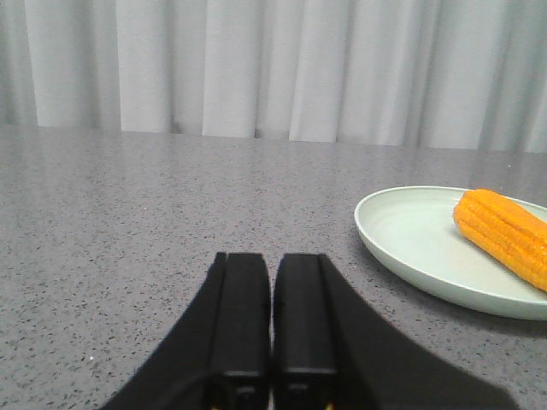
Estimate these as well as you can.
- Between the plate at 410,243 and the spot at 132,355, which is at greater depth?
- Out of the plate at 410,243 and the spot at 132,355, the one further from the camera is the plate at 410,243.
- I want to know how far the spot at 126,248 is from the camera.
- Looking through the camera, the spot at 126,248 is about 0.333 m away.
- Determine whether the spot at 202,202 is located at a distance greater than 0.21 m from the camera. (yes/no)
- yes
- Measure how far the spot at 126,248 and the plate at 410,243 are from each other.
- distance from the spot at 126,248 to the plate at 410,243 is roughly 0.232 m
